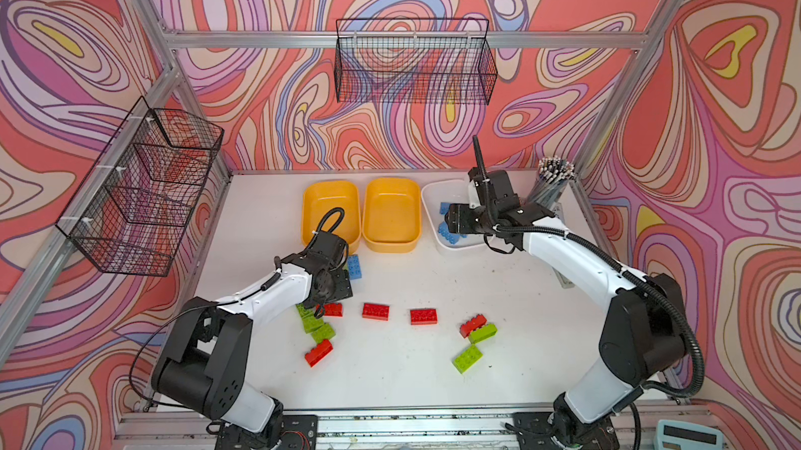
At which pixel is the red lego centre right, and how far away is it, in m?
(418, 317), 0.901 m
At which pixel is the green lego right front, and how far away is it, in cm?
(467, 359), 83.4 cm
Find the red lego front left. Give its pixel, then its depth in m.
(317, 354), 0.824 m
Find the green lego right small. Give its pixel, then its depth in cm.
(486, 331), 86.7 cm
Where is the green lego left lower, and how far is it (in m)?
(325, 332), 0.869 m
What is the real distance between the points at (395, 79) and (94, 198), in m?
0.755
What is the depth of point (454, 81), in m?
1.058
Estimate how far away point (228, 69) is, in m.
1.003
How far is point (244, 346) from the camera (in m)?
0.466
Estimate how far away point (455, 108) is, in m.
1.121
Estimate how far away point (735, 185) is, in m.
0.706
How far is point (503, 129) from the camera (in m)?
1.180
